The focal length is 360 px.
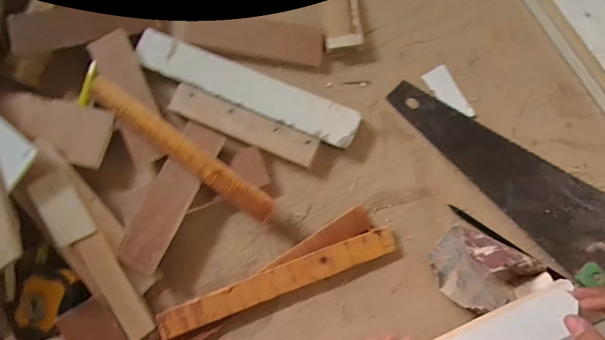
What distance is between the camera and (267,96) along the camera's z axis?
1.557 feet

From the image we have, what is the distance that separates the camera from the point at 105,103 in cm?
47.4

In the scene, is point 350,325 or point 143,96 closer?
point 350,325

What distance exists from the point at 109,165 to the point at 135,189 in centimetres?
4.9

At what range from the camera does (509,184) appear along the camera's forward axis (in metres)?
0.434

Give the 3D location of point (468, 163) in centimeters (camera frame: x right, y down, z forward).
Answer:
(20.7, -0.8, 44.5)

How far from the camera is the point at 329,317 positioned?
43.1cm

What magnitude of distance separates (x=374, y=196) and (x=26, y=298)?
0.432 metres

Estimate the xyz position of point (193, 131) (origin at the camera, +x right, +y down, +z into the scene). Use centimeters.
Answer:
(-14.0, -4.9, 46.1)

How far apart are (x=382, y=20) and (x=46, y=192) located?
1.584 feet

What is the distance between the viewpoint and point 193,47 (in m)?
0.496

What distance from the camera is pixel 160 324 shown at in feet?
1.423

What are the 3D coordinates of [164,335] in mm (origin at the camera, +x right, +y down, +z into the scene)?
(-168, 201, 432)

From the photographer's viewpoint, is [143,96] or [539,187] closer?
[539,187]

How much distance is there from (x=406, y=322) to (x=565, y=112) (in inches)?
12.84

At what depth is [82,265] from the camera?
0.433 meters

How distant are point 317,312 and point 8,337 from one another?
0.381 m

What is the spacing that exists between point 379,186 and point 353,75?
0.509 feet

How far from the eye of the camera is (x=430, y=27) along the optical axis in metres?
0.490

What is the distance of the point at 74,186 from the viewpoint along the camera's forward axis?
442 mm

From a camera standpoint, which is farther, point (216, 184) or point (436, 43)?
point (436, 43)
